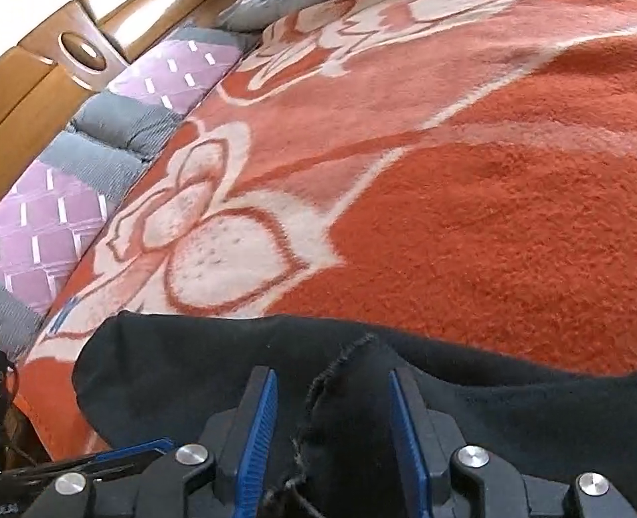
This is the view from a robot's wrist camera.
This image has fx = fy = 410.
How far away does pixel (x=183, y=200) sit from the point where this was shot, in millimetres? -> approx. 652 millimetres
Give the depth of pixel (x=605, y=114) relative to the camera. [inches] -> approx. 10 inches
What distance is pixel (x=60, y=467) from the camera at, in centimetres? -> approx. 19 centimetres
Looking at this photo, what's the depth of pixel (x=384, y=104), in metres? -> approx. 0.46 metres
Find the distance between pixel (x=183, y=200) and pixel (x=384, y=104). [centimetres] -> approx. 37 centimetres
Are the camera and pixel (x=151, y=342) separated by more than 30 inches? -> no
